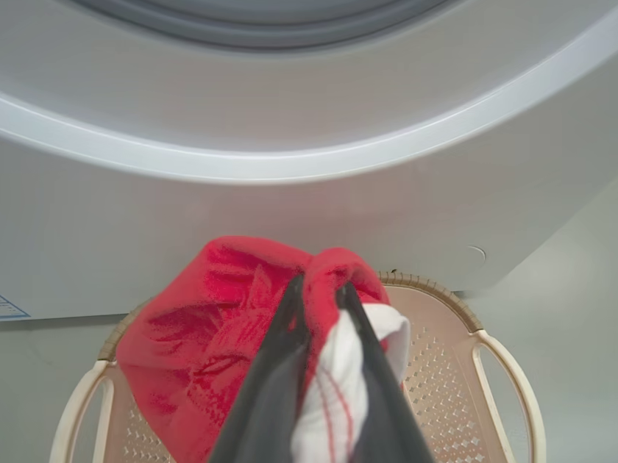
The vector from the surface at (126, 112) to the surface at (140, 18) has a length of five centimetres.
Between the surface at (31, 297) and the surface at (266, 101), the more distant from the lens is the surface at (31, 297).
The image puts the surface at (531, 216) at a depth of thirty-two centimetres.
